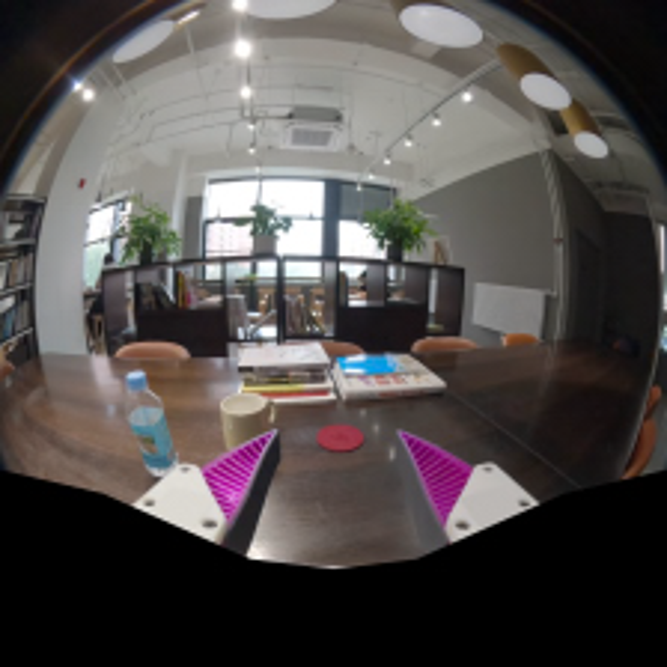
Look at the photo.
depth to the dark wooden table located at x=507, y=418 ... 48 cm
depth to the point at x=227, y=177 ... 512 cm
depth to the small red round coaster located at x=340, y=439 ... 45 cm
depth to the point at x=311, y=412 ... 55 cm
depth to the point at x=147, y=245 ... 147 cm
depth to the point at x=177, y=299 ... 154 cm
